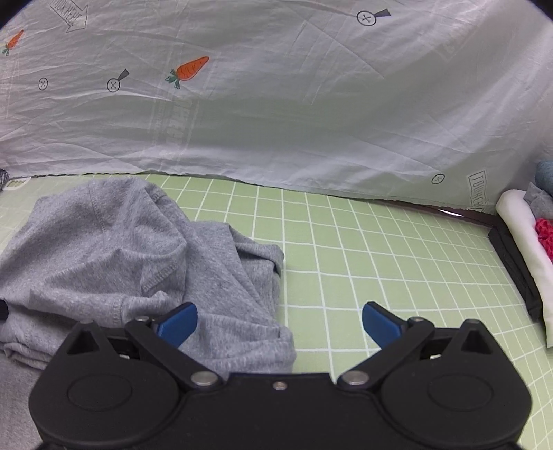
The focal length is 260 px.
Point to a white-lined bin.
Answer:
(522, 239)

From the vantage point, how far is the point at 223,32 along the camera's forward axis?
27.2 cm

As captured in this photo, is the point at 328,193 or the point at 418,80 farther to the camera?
the point at 328,193

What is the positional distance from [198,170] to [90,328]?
0.377 metres

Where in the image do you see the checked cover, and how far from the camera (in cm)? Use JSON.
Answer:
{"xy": [380, 263], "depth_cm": 31.8}

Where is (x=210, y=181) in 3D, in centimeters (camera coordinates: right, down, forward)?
(-11.6, -9.6, 39.8)

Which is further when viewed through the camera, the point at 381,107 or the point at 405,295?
the point at 381,107

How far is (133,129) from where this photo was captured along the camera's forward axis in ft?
1.202

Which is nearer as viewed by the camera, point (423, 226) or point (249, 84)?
point (249, 84)

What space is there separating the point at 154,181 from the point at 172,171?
0.131 ft

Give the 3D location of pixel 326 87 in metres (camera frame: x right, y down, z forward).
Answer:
(0.064, -0.224, 0.325)

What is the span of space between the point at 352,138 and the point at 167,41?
1.097 ft

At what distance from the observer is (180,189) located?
1.211 feet

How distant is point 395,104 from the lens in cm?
33.2

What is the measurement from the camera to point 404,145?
37.3 cm

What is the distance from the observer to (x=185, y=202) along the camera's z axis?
0.346 m

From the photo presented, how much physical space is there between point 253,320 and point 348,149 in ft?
1.094

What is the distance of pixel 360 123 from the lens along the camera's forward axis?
361 mm

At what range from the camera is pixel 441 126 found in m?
0.340
